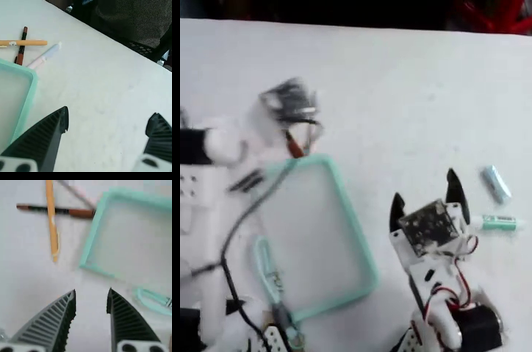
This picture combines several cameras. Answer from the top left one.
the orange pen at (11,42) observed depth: 32.1 cm
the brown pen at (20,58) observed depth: 31.0 cm
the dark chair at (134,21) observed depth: 59.4 cm
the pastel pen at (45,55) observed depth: 34.4 cm
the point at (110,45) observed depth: 45.0 cm
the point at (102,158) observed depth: 25.1 cm
